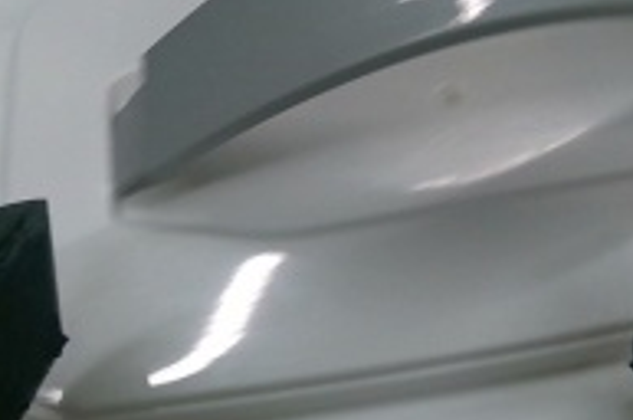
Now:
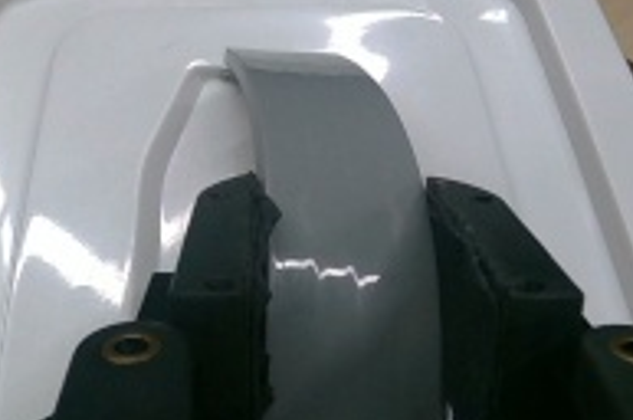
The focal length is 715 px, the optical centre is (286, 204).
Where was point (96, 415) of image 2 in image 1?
on the gripper
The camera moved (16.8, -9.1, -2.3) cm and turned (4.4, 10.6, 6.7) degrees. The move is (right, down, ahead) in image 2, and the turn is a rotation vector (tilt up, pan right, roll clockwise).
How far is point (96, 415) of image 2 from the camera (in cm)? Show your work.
Same point in image 1: it moves with the camera, so can't triangulate
Depth by eye ≈ 6.2 cm
